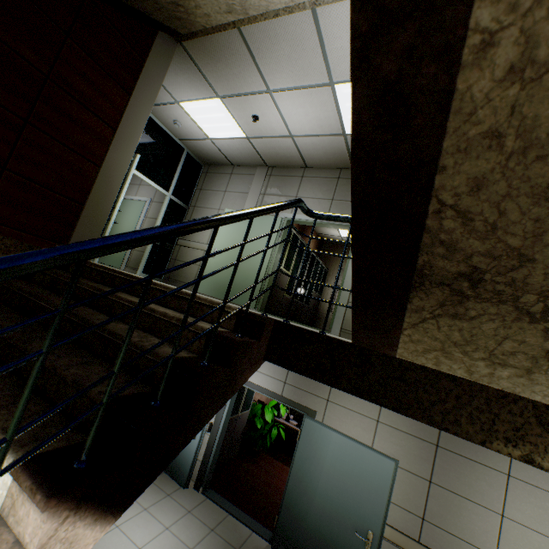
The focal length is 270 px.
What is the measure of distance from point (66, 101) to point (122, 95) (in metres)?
0.68

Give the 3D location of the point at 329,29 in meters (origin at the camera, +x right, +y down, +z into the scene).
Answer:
(0.63, -2.79, 3.13)

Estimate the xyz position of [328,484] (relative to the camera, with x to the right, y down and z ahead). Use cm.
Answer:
(82, 322, 421)

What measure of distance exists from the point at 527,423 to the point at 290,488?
4260mm

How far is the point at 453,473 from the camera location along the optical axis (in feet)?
12.4

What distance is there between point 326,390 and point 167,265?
4.75 metres

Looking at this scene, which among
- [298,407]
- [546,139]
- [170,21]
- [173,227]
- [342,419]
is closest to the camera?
[546,139]

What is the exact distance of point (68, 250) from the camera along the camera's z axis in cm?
82

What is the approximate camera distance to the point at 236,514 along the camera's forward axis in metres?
4.82

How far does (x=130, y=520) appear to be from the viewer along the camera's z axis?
412 centimetres

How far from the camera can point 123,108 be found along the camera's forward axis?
338 centimetres

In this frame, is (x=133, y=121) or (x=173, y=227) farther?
(x=133, y=121)

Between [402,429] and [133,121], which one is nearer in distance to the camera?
[133,121]

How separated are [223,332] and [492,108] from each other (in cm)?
161

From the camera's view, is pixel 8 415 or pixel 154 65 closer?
pixel 8 415

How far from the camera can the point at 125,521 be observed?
408 centimetres

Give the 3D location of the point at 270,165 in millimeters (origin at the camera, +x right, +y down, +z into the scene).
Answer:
(-90, -2522, 6379)

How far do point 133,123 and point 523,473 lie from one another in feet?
21.9

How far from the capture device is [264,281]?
5.69 m

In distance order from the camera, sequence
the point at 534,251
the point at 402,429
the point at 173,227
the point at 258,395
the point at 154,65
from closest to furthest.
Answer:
1. the point at 534,251
2. the point at 173,227
3. the point at 154,65
4. the point at 402,429
5. the point at 258,395

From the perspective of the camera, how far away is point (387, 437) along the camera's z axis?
13.7 feet

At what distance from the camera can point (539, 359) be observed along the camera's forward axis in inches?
40.1

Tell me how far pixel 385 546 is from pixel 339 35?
6678mm
